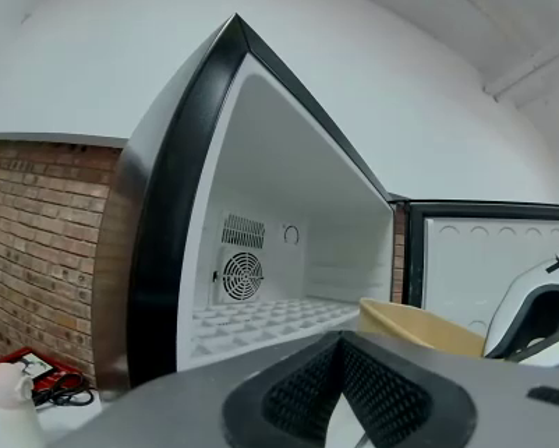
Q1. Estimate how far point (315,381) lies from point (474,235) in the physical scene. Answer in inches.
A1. 15.8

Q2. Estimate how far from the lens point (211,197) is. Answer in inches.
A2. 13.0

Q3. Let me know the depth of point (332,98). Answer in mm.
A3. 846

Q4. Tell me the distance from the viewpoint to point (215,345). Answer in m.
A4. 0.167

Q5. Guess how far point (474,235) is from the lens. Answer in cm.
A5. 28.1

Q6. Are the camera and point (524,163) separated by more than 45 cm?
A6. yes

